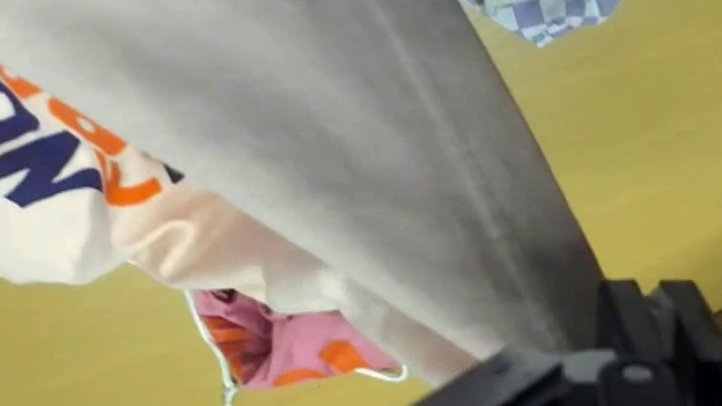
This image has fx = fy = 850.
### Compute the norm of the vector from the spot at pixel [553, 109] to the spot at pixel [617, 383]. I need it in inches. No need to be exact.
17 inches

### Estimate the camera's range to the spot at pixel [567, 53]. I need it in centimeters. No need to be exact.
Around 51 centimeters.

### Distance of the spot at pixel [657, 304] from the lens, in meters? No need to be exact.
Around 0.15 meters.

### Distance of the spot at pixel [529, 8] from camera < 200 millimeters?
No

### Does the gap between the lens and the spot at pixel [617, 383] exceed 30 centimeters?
No

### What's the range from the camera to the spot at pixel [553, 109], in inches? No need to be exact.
The spot at pixel [553, 109] sits about 21 inches away.

